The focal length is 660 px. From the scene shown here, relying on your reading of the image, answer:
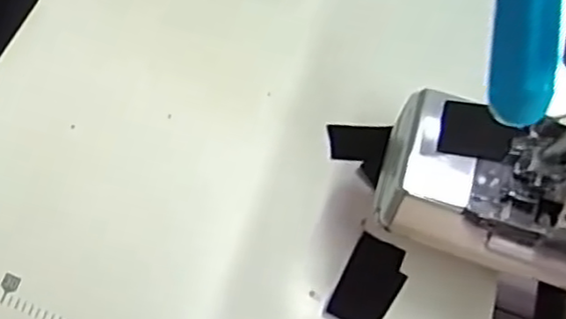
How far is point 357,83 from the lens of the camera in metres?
0.51

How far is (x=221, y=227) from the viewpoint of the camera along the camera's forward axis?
45.6 cm

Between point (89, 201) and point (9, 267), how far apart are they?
71 millimetres

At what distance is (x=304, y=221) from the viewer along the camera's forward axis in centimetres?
46.3

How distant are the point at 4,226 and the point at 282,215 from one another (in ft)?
0.64

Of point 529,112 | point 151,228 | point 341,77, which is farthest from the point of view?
point 341,77

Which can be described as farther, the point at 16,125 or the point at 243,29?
the point at 243,29

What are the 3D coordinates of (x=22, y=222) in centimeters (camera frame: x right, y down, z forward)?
(-18.5, 4.6, 45.3)

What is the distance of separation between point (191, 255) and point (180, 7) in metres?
0.20

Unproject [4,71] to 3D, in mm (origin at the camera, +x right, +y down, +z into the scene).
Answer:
(-210, -66, 473)

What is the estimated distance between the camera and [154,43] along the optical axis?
505 millimetres

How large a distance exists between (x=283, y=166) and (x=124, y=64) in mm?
145

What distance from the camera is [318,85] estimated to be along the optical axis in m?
0.51

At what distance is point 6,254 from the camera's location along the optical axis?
17.42 inches

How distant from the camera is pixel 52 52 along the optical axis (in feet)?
1.60

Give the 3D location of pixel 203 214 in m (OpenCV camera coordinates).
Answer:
(-0.055, 0.038, 0.458)

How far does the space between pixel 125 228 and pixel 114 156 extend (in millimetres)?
53

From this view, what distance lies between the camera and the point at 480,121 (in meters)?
0.37

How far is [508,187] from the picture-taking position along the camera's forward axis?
0.36m

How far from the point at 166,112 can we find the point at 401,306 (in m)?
0.21

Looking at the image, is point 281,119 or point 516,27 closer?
point 516,27

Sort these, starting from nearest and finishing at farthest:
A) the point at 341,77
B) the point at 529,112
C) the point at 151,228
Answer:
the point at 529,112, the point at 151,228, the point at 341,77

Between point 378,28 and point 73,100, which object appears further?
point 378,28
